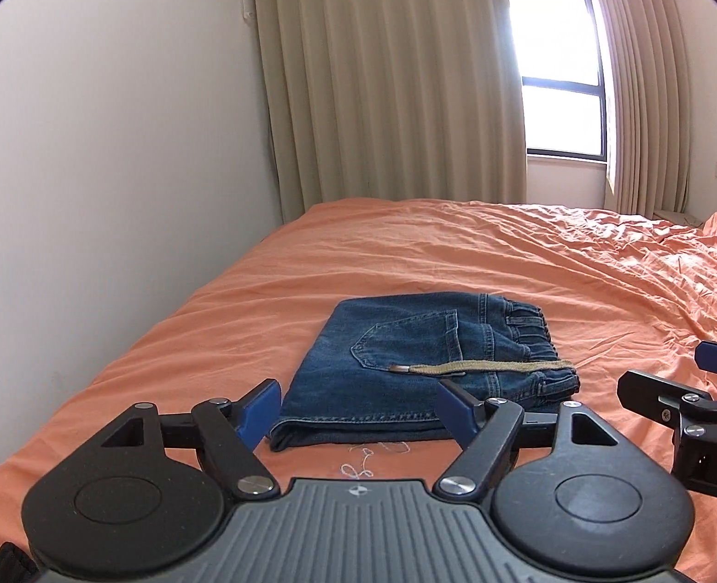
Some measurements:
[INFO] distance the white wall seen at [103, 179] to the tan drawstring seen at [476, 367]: 107 cm
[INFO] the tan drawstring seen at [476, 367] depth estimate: 36 cm
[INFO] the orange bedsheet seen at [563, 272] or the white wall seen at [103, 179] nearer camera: The orange bedsheet
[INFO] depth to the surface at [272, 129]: 173 cm
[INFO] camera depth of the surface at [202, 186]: 127 cm
